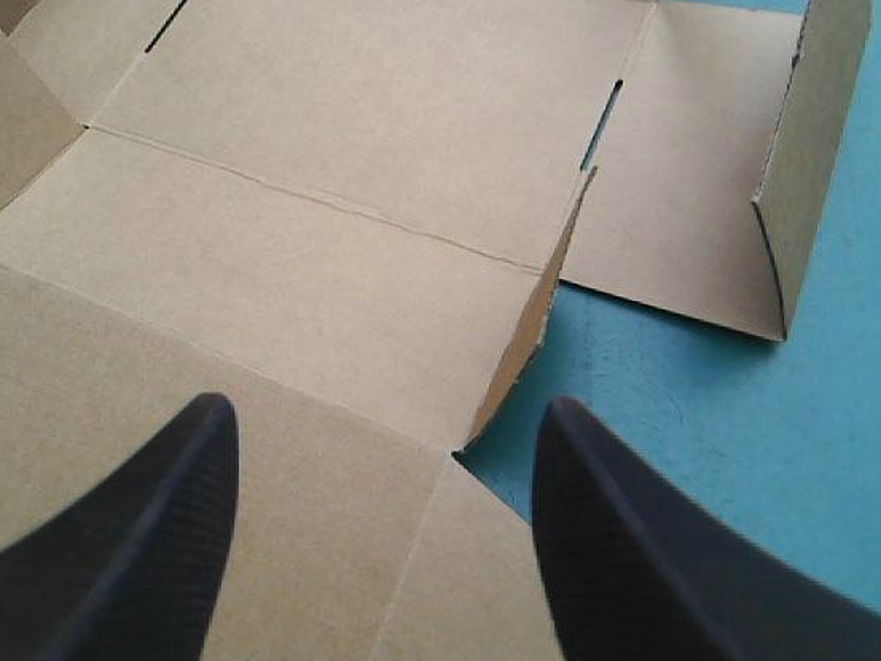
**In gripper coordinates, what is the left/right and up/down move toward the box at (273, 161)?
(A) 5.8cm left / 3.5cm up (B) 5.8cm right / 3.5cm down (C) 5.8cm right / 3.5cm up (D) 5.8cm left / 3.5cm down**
(D)

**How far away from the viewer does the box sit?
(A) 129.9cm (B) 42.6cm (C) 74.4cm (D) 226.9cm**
(B)

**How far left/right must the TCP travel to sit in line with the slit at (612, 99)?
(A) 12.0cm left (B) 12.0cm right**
(B)

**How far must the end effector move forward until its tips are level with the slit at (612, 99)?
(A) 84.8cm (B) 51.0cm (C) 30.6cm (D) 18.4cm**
(C)

